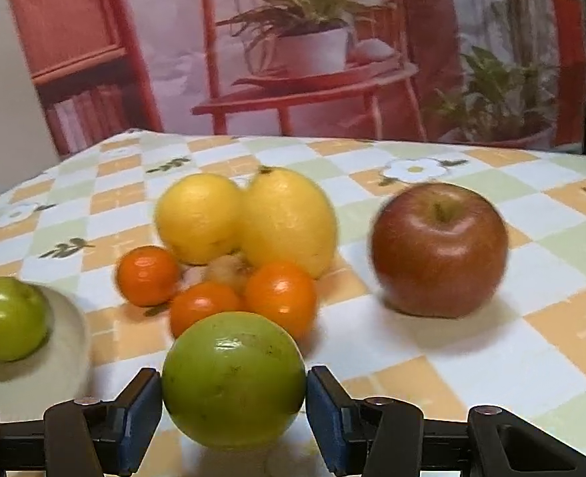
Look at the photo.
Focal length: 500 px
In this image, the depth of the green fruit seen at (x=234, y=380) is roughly 13 cm.
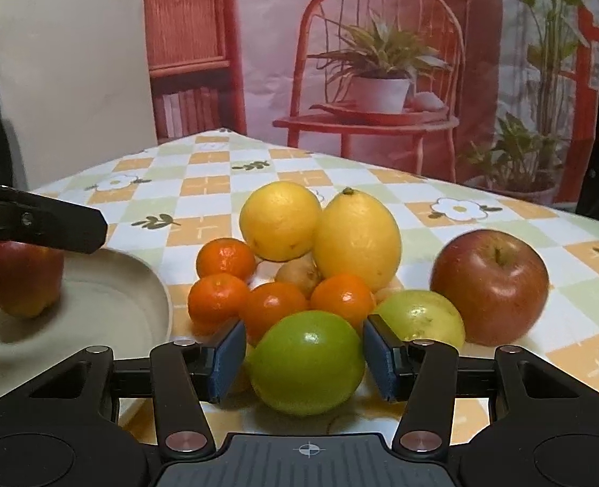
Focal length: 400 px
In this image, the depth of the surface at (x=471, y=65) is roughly 83 cm.
